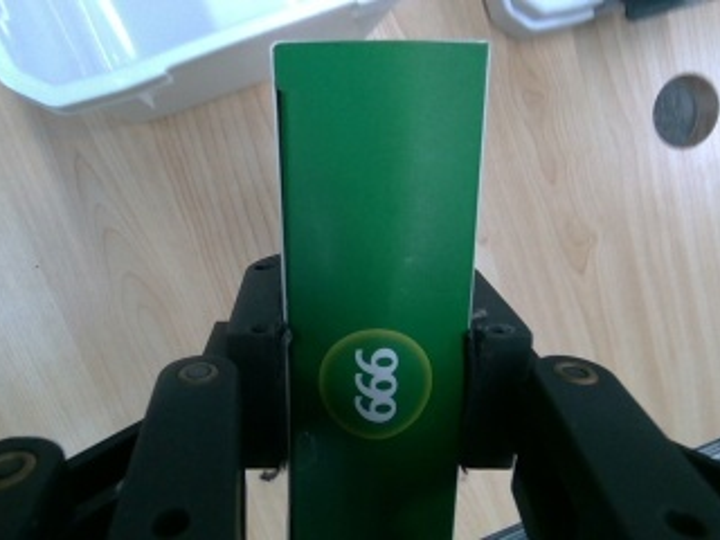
What's the range from the camera to the box located at 379,226? Reply in plain English.
Answer: Measured from the camera, the box located at 379,226 is 0.075 m away.
The surface at 457,241 — depth? Reply in plain English.
Answer: The distance from the camera to the surface at 457,241 is 0.077 m.
In this picture, how far from the camera is the surface at 581,181? Reply in plain English.
Answer: The surface at 581,181 sits 0.340 m from the camera.
